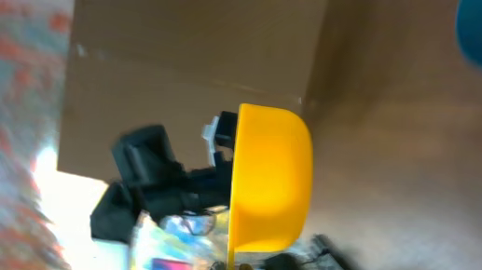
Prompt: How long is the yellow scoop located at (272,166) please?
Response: Approx. 0.052 m.

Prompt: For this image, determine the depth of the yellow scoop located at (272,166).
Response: Approx. 0.100 m.

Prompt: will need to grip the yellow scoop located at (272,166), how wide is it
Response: Approx. 0.027 m.

